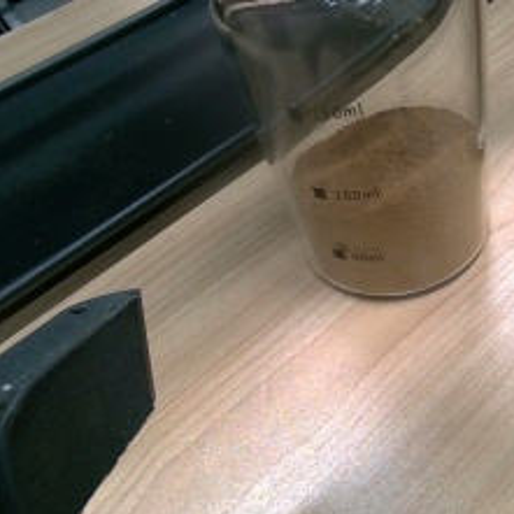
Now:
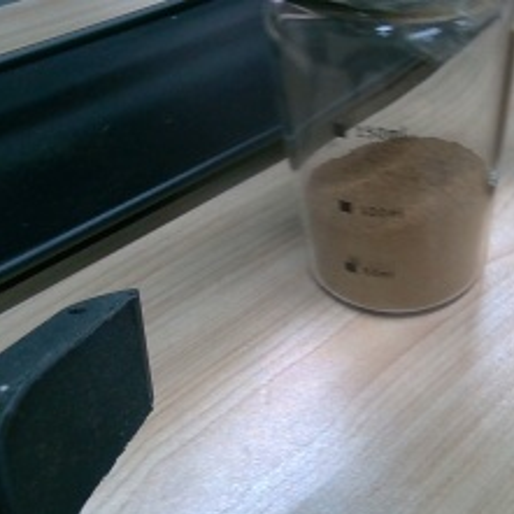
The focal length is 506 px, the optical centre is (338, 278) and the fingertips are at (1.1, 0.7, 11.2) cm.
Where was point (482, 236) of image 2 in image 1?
[479, 205]
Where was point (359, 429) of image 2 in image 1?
[359, 420]
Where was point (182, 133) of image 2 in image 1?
[180, 132]
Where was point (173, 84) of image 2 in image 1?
[171, 84]
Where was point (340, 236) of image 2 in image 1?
[323, 223]
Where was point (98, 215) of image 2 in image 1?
[104, 222]
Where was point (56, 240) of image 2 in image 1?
[66, 252]
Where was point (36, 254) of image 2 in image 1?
[47, 268]
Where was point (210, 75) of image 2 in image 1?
[205, 69]
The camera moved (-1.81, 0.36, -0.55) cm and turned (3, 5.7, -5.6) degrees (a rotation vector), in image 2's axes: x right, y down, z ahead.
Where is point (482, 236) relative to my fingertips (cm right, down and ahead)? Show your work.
Match in image 1: (479, 205)
Lens distortion: small
With the camera's turn undone = (479, 205) rotated by (-3, -5.7, 5.6) degrees = (430, 244)
Shift in x = 430 - 482 = -52 px
Pixels from centre = 430 - 338 = 92 px
Depth = (focal length · move right - pixels from centre · move ahead) / shift = (506 · (-1.81) - 92 · (-0.55)) / (-52) = (-915.86 - (-50.6)) / (-52) = -865.26 / (-52) = 16.6 cm
Right of the camera = (x - centre x) · depth / focal length = (482 - 338) · 16.6 / 506 = 4.7 cm
Down from the camera = (y - centre y) · depth / focal length = (236 - 278) · 16.6 / 506 = -1.4 cm
From the fingertips = (right, down, depth) - fingertips = (4.7, -1.4, 16.6) - (1.1, 0.7, 11.2) = (3.6, -2.1, 5.4) cm
Would the fingertips close on that exact spot? no
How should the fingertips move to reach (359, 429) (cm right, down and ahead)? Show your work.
Match in image 1: (359, 420)
Lens distortion: small
With the camera's turn undone = (359, 420) rotated by (-3, -5.7, 5.6) degrees = (293, 448)
Shift in x = 293 - 359 = -66 px
Pixels from centre = 293 - 338 = -45 px
Depth = (focal length · move right - pixels from centre · move ahead) / shift = (506 · (-1.81) - (-45) · (-0.55)) / (-66) = (-915.86 - 24.75) / (-66) = -940.61 / (-66) = 14.3 cm
Right of the camera = (x - centre x) · depth / focal length = (359 - 338) · 14.3 / 506 = 0.6 cm
Down from the camera = (y - centre y) · depth / focal length = (429 - 278) · 14.3 / 506 = 4.3 cm
From the fingertips = (right, down, depth) - fingertips = (0.6, 4.3, 14.3) - (1.1, 0.7, 11.2) = (-0.5, 3.6, 3.1) cm
Would the fingertips close on that exact spot? no
